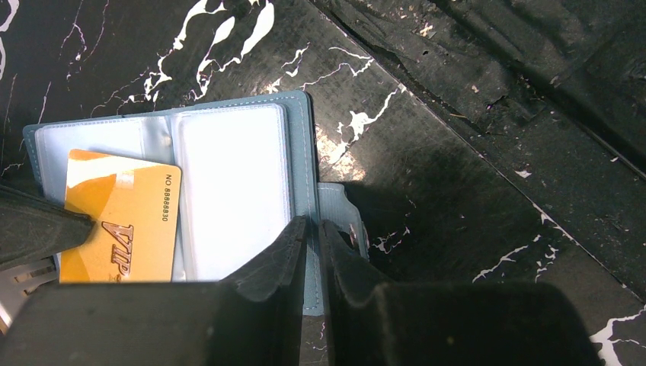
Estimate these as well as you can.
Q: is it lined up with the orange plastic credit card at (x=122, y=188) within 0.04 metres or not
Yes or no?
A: No.
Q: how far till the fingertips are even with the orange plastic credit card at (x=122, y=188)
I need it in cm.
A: Approximately 2.0 centimetres.
